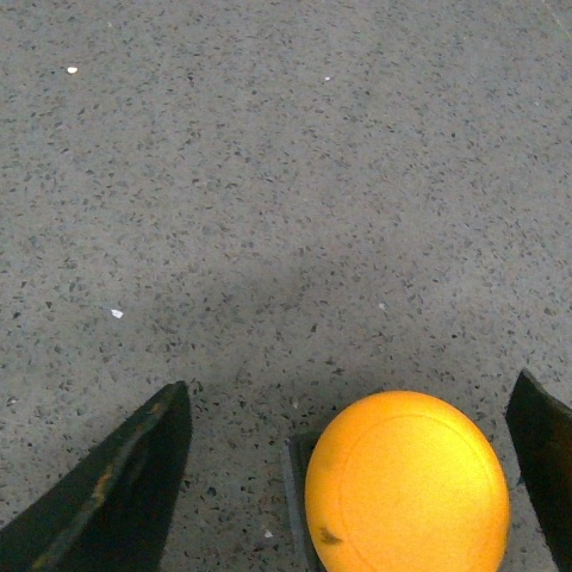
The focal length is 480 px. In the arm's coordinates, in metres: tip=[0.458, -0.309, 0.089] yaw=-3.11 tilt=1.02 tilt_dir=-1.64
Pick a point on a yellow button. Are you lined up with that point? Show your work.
Yellow button: pixel (408, 495)
Going straight down, the gripper lands at: (297, 438)
Offset right in the picture ≈ 0.010 m
Offset up in the picture ≈ -0.021 m
Picture right, in the arm's axes = (cos(yaw), sin(yaw)) = (cos(-3.11), sin(-3.11)) = (-1.000, -0.032)
Picture up, in the arm's axes = (-sin(yaw), cos(yaw)) = (0.032, -1.000)
Move = offset right × picture right + offset up × picture up = 0.010 × (-1.000, -0.032) + (-0.021) × (0.032, -1.000) = (-0.011, 0.021) m
Goal = tip + move = (0.458, -0.309) + (-0.011, 0.021) = (0.447, -0.288) m
Length of the move = √((-0.011)² + 0.021²) = 0.024 m
Lined up (within 0.02 m)? 0.024 ≥ 0.02, so no
